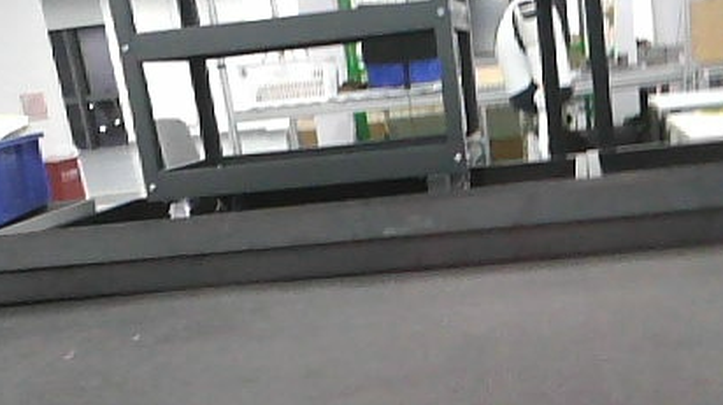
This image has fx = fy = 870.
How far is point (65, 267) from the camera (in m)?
1.031
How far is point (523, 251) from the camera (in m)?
0.960
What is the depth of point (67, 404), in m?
0.703
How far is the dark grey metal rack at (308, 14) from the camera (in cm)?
163.6
